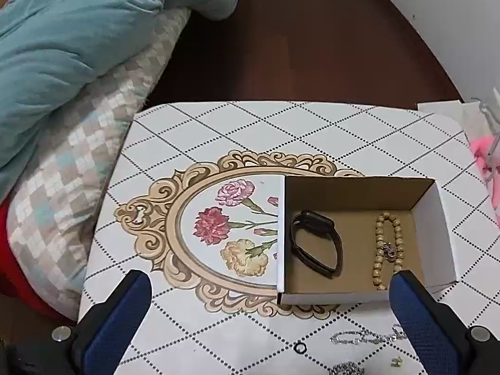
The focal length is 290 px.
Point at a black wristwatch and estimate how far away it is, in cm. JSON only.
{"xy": [314, 223], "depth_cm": 30.7}
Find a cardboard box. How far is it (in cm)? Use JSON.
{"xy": [353, 201], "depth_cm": 32.7}
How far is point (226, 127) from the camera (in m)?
0.416
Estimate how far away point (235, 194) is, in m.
0.359
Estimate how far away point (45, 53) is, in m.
0.301
